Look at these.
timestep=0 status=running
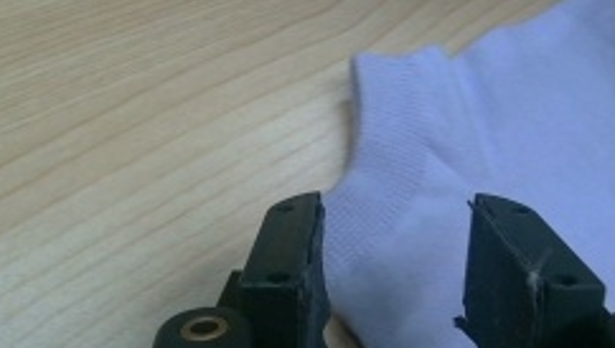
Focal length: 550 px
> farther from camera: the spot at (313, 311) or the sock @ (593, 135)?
sock @ (593, 135)
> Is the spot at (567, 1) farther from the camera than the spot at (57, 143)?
Yes.
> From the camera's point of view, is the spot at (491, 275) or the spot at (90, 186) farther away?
spot at (90, 186)
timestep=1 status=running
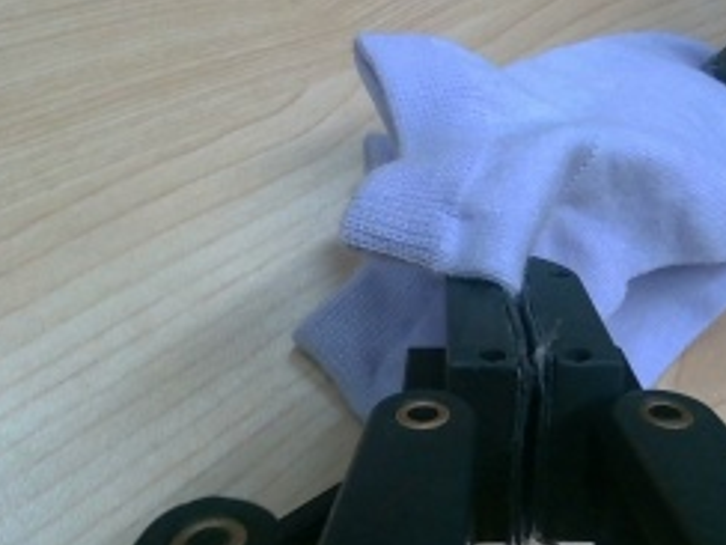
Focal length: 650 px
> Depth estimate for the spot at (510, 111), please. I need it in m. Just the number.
0.124
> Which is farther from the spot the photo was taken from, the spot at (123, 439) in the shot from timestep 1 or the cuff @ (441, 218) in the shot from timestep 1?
spot at (123, 439) in the shot from timestep 1
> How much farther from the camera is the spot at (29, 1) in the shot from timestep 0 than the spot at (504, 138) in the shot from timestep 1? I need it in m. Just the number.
0.048
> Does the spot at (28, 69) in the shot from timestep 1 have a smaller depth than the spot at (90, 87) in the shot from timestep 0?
No.
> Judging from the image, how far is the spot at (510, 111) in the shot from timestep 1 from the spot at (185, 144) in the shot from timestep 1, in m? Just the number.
0.086
